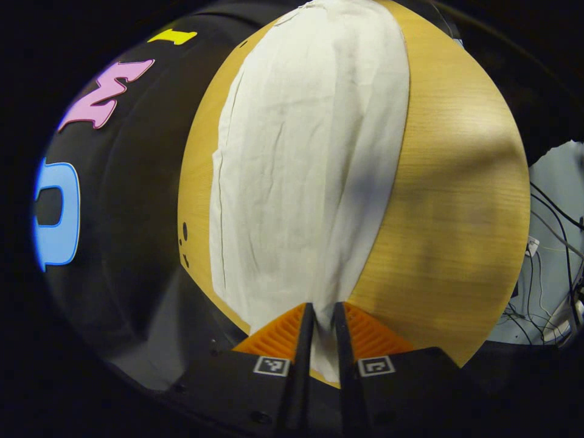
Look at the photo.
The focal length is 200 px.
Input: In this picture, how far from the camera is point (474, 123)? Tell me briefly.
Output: The distance from the camera to point (474, 123) is 0.059 m.
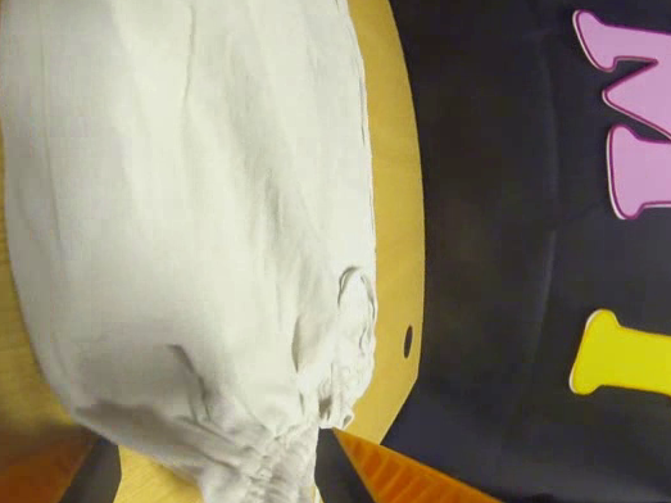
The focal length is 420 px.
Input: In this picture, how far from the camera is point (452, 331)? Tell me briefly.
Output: The distance from the camera to point (452, 331) is 0.713 m.
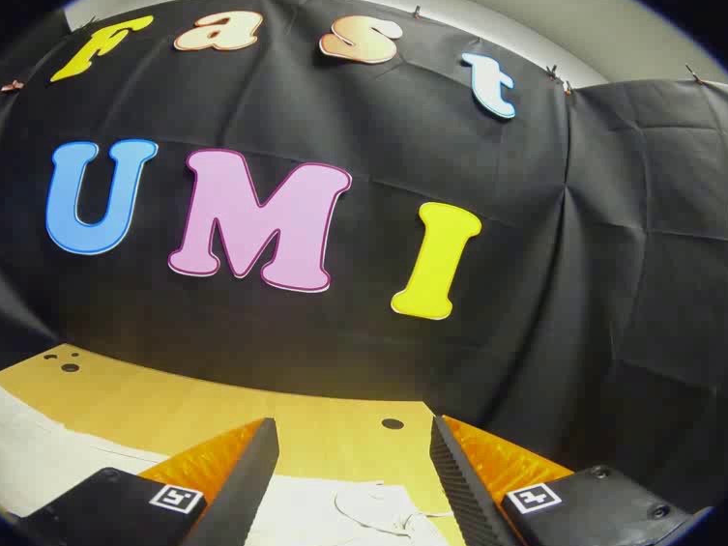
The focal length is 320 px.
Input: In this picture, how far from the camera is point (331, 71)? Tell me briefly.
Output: The distance from the camera to point (331, 71) is 0.548 m.
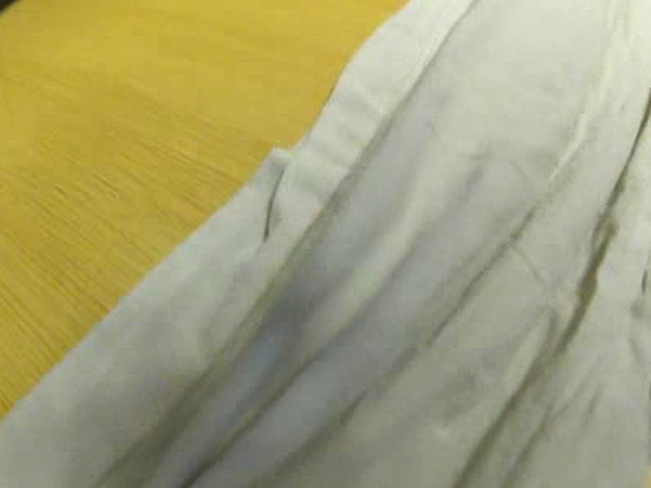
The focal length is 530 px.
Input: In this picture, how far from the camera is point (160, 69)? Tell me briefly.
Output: The distance from the camera to point (160, 69) is 0.335 m.
